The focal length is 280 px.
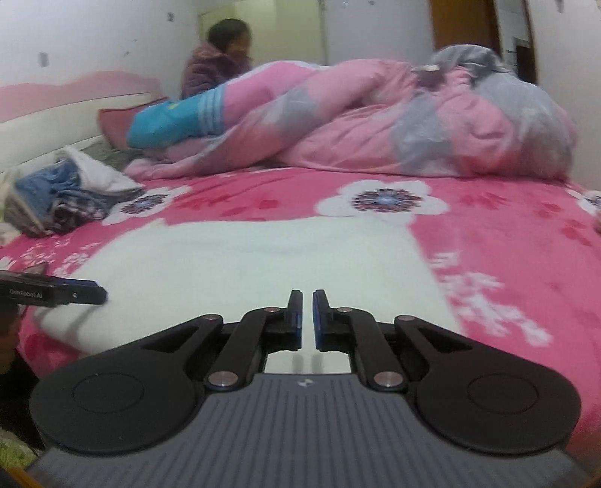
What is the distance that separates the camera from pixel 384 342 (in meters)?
0.073

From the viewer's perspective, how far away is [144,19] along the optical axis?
1.252 m

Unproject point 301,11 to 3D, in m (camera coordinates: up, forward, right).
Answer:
(1.712, 1.680, -0.031)

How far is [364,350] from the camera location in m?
0.069

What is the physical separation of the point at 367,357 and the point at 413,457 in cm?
3.3

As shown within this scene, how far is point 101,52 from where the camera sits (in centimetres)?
99.1

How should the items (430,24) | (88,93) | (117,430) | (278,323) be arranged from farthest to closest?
(430,24)
(88,93)
(278,323)
(117,430)

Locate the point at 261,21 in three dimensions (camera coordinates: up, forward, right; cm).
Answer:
(165.2, 172.6, -34.0)

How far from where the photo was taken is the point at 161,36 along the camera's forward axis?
1432 mm

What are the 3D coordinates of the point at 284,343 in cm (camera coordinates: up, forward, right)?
(-3.7, 8.9, -0.7)

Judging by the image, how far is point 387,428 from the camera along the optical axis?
0.040 metres

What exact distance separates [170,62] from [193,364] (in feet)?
6.929

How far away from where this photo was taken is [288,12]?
66.47 inches

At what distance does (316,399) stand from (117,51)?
6.121 feet

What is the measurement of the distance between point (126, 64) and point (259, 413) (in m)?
1.846

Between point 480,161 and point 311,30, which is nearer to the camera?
point 480,161

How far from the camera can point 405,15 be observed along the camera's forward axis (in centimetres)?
174.4

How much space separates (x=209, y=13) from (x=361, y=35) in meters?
1.278

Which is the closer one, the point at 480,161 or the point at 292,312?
the point at 292,312

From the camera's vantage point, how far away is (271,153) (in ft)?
1.710

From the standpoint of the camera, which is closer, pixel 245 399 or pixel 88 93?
pixel 245 399

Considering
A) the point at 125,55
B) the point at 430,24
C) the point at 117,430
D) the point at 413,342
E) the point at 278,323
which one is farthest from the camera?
the point at 430,24

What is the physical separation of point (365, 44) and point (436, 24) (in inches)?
25.66
